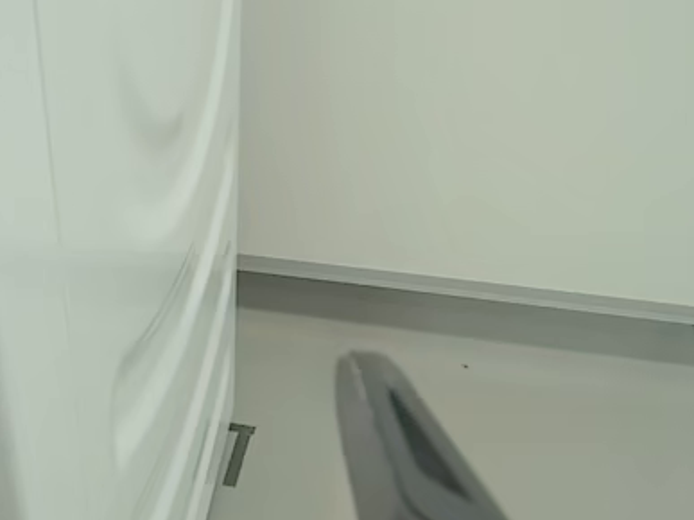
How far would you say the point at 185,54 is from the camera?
0.465 metres

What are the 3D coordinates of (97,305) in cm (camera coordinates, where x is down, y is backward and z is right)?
(1.6, -32.7, -9.6)

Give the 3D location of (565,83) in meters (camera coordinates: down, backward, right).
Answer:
(-0.147, -0.837, 0.174)

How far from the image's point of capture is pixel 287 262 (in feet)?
3.039

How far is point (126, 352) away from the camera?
0.381 m

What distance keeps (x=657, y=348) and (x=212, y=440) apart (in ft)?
1.715

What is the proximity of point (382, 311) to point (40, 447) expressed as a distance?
2.515 feet

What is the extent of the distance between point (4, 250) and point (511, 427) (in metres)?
0.701

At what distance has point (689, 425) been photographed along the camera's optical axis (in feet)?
2.945

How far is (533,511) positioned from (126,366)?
1.608 ft

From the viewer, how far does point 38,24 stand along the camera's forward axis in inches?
9.76

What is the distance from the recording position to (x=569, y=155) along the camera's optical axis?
866 mm

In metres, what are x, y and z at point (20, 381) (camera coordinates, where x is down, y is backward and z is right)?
(0.035, -0.249, -0.098)

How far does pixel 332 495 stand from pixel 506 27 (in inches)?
16.55

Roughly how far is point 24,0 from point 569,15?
64.5cm

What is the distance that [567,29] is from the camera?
0.818 metres

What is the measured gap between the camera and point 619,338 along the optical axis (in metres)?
1.021

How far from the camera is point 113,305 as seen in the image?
0.355 meters
